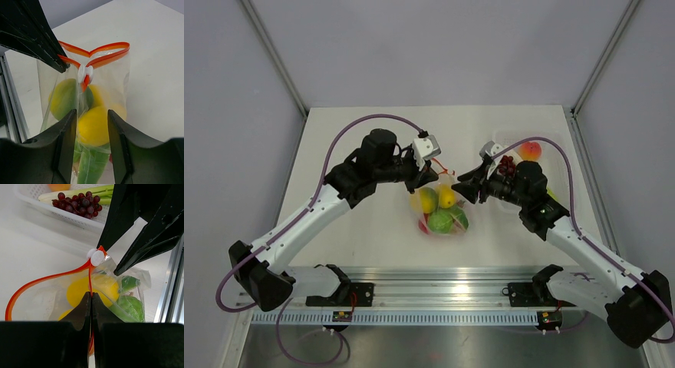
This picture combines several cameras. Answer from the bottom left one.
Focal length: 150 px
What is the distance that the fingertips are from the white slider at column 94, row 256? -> It measures 39 millimeters.
